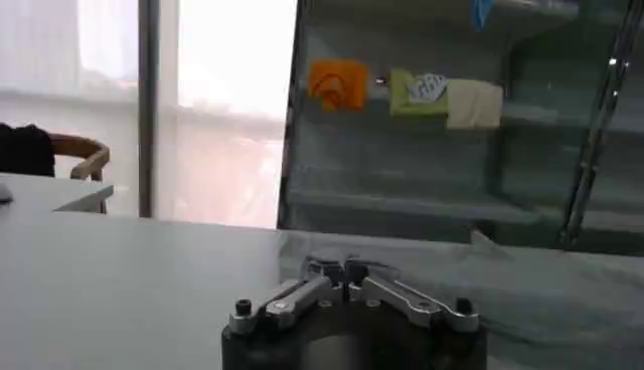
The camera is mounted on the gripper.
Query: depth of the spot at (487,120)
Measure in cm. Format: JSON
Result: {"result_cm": 109.5}
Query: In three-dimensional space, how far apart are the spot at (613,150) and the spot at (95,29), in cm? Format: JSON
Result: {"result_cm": 250.0}
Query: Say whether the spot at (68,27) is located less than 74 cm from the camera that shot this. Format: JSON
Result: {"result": false}
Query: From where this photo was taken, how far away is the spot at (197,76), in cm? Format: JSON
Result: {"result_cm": 157.6}
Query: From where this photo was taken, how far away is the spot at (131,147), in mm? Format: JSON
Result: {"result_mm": 1644}
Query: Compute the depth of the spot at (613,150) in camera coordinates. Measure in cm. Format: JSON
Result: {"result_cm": 156.1}
